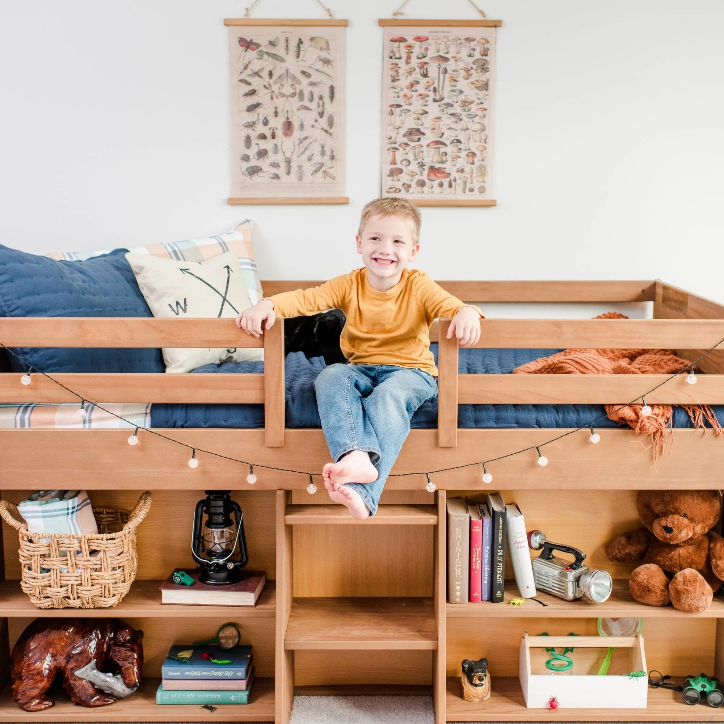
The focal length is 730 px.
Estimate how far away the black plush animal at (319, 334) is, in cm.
222.7
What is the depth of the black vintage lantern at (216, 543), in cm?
181.1
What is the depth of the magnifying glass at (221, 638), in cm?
189.0
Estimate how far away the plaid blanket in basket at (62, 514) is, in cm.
170.2
